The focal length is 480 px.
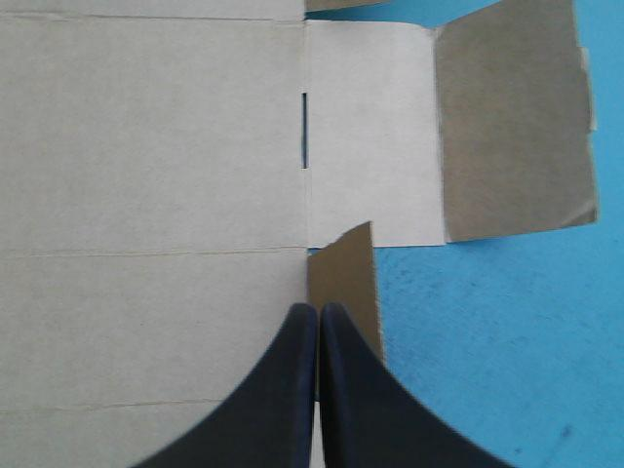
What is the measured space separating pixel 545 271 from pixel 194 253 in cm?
25.8

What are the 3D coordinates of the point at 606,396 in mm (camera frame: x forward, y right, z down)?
(346, 211, 132)

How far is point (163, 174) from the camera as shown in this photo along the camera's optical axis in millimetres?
347

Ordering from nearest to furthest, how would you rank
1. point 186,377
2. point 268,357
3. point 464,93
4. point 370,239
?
point 268,357, point 370,239, point 186,377, point 464,93

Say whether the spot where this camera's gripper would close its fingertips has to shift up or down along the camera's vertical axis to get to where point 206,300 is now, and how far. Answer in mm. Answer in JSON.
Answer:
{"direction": "down", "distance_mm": 30}

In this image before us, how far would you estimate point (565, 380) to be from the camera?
34.6 centimetres

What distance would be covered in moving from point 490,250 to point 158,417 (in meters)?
0.26

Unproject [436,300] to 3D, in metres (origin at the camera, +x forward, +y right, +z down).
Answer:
(0.349, 0.091, 0.065)

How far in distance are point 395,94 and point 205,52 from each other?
150 mm

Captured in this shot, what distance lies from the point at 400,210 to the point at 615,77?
21.9cm

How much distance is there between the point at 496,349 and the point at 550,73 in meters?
0.19

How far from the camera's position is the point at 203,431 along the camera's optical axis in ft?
0.22

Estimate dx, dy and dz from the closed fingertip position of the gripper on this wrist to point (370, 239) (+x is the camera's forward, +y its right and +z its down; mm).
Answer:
(146, 32, -16)

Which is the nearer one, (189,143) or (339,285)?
(339,285)

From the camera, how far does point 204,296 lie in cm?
33.3

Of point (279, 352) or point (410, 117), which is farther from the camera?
point (410, 117)

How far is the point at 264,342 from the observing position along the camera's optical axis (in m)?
0.33

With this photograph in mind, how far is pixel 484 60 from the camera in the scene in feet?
1.17

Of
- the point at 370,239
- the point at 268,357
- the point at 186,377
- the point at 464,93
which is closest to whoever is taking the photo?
the point at 268,357

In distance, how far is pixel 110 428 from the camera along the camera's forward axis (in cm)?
31.1

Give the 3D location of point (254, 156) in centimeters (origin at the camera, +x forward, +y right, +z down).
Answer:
(35.7, -4.2, -4.1)

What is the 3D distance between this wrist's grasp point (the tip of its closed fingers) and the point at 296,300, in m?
0.22

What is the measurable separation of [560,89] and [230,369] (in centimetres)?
28.4

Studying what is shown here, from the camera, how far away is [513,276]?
0.36 metres

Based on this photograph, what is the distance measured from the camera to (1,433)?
0.994 feet

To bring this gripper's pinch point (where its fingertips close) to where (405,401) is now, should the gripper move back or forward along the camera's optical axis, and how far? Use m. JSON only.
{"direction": "back", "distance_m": 0.045}

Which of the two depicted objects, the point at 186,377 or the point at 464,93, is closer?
the point at 186,377
